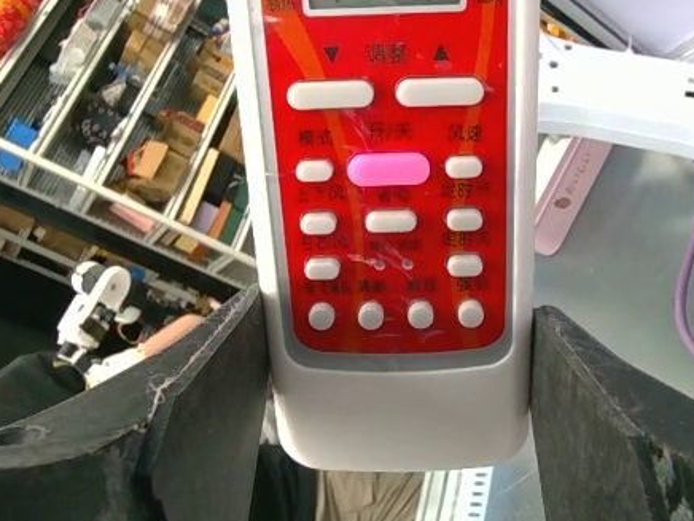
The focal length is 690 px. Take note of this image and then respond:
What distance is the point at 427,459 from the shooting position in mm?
141

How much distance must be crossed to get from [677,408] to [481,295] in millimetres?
51

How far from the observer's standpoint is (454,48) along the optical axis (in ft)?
0.375

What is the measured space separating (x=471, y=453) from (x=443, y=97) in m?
0.071

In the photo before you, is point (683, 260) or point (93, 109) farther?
point (93, 109)

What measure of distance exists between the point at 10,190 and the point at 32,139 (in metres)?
0.308

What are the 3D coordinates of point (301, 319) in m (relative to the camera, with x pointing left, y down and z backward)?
(0.008, 0.011, -0.136)

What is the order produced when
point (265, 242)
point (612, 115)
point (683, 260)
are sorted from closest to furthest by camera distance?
point (265, 242), point (612, 115), point (683, 260)

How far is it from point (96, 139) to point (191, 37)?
2.765 feet

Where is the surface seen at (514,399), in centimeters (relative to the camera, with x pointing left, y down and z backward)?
(-3.3, 2.7, -13.4)

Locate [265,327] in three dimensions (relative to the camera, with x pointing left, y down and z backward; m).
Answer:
(0.015, 0.012, -0.133)

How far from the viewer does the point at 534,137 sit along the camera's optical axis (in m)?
0.120

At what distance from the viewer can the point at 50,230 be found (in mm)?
4127

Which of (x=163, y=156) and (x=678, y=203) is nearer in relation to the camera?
(x=678, y=203)

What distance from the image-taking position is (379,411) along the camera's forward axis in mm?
138

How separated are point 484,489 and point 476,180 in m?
0.679

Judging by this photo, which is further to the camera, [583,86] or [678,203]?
[678,203]

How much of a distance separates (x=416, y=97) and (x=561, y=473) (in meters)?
0.067

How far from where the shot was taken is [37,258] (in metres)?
4.176

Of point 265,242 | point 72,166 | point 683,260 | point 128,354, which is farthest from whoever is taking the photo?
point 72,166

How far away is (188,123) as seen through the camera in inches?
150.10

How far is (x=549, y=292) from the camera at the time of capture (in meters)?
0.781

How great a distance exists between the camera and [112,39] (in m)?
3.696
